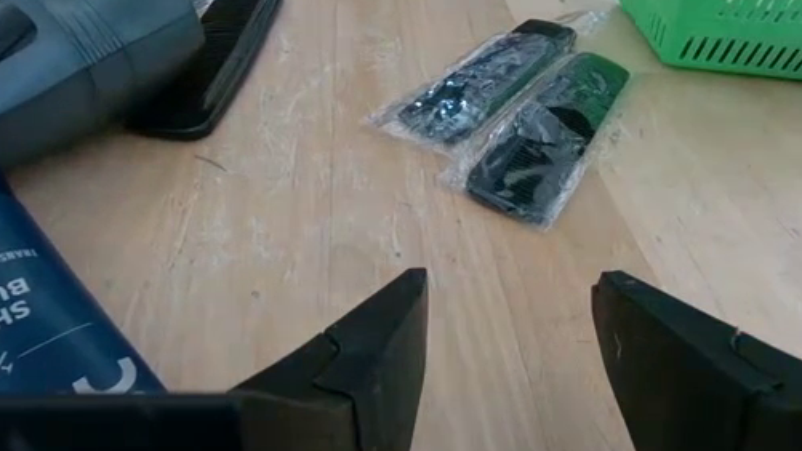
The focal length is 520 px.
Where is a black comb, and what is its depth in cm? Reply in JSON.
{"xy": [522, 175], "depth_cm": 17.5}
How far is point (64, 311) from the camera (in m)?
0.100
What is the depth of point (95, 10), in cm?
14.4
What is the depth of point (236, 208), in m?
0.148
